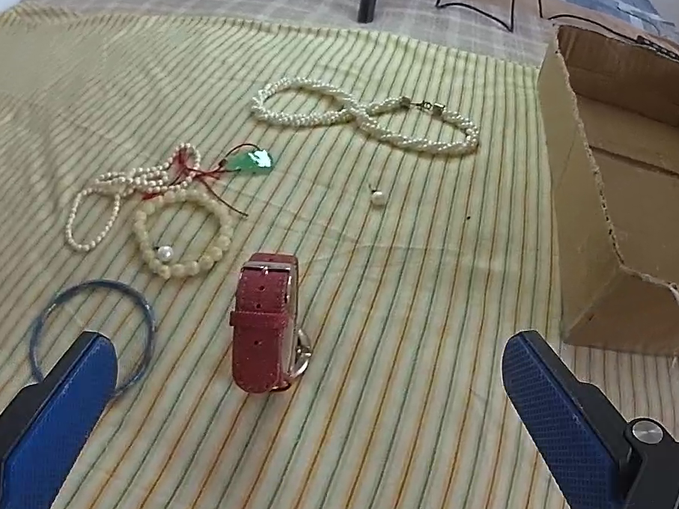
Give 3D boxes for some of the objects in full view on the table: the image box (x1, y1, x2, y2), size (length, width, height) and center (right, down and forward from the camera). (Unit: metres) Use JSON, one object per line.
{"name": "red leather watch", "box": [229, 253, 311, 393], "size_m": [0.048, 0.027, 0.051], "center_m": [-0.026, 0.035, 0.184]}

